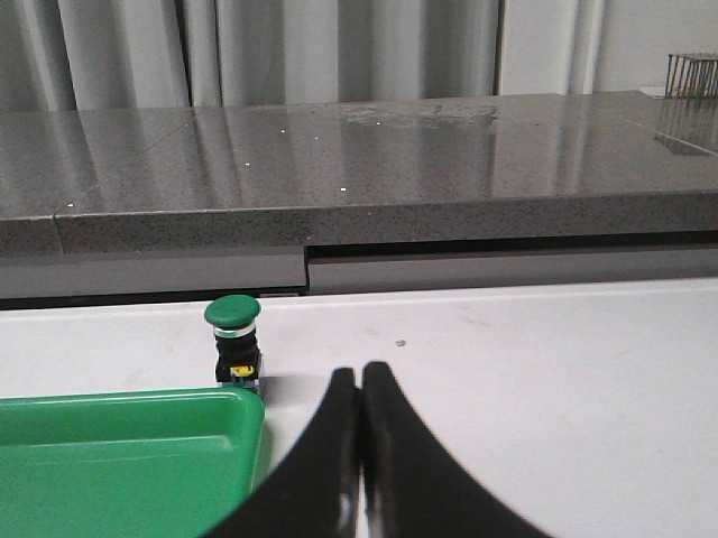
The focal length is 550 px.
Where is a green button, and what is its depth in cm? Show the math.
Pixel: (232, 311)
Edge pixels: (204, 312), (258, 312)
Size in pixels = 258 - 204 = 54 px
True size ≈ 3.7 cm
Depth = focal length * true size / size in pixels = 550 * 3.7 / 54 = 37.7 cm
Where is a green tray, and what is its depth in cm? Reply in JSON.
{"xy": [132, 464], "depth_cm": 36.0}
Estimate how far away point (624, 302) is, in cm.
53.0
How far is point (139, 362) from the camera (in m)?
0.465
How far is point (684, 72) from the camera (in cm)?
96.8
